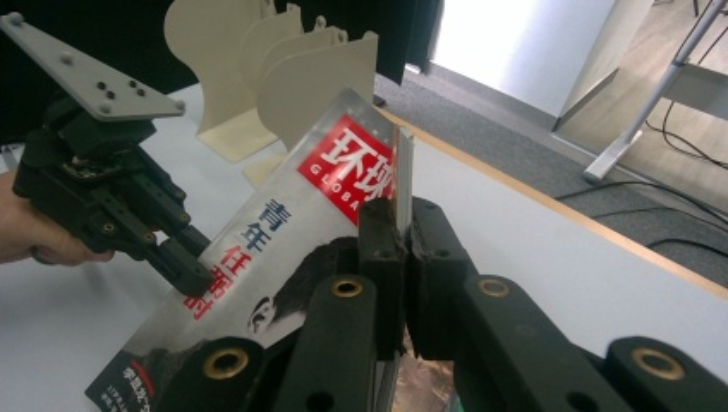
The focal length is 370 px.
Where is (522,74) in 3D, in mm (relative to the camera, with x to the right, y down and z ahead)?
(721, -590, 1678)

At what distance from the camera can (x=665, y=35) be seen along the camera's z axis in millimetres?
2657

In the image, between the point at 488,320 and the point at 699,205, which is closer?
the point at 488,320

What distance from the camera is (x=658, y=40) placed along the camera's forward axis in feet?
8.474

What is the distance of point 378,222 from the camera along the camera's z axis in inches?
3.96

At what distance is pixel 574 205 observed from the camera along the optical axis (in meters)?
1.408

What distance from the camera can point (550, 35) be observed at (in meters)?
1.511

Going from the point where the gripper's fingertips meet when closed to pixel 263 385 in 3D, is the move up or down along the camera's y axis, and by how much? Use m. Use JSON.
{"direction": "down", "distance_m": 0.020}

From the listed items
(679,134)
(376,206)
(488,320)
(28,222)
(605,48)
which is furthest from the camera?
(679,134)

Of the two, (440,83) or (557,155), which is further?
(440,83)

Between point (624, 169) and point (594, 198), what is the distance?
0.901 ft

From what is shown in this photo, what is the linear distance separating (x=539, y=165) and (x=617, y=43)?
0.738 m

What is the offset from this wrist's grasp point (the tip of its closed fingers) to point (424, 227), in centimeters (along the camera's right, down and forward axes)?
(0.6, -0.1, -2.0)

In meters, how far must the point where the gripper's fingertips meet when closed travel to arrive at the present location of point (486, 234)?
0.330

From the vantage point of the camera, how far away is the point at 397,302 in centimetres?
8.0

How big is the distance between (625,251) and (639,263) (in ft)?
0.058

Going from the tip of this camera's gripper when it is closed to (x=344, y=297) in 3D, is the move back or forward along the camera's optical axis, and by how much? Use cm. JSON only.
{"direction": "back", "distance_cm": 4.3}

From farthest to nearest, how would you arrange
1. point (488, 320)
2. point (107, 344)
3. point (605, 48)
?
1. point (605, 48)
2. point (107, 344)
3. point (488, 320)

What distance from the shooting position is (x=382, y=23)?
147.2 centimetres

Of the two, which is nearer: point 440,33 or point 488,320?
point 488,320

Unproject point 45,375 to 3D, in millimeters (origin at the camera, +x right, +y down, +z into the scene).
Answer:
(-246, 132, 287)

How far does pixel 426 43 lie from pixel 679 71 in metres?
1.055

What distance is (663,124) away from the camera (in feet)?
5.984

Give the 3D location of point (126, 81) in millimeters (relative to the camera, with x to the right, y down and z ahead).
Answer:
(-140, -73, 219)

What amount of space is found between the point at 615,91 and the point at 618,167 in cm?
71.1

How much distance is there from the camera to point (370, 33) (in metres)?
0.365

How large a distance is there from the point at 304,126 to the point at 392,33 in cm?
125.2
